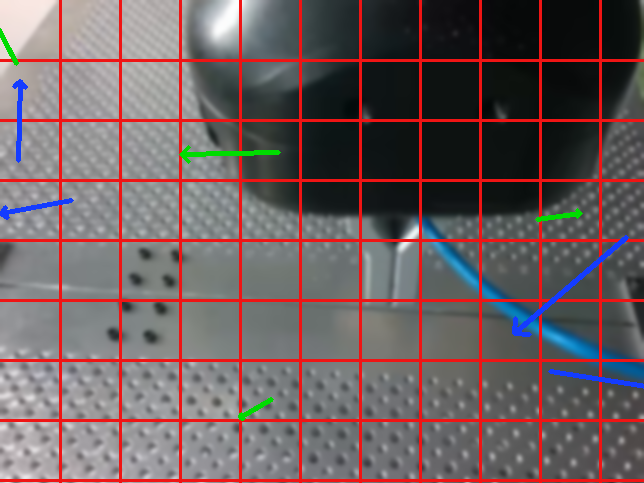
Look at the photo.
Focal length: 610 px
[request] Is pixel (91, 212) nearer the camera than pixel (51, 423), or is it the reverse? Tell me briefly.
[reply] The closer one is pixel (51, 423).
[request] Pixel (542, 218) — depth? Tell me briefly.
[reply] I'd say 0.612 m.
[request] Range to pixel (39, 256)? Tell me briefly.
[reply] Roughly 0.584 m from the viewpoint.
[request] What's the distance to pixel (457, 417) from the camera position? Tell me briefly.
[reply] Somewhere near 0.467 m.
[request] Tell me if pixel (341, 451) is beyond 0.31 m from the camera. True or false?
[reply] True.
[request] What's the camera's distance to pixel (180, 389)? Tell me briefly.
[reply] About 0.490 m.
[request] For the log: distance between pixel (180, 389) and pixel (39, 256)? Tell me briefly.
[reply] Around 0.205 m.
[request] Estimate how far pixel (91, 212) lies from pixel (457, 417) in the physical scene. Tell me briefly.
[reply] approx 0.405 m
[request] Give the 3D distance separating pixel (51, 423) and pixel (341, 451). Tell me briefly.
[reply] approx 0.220 m
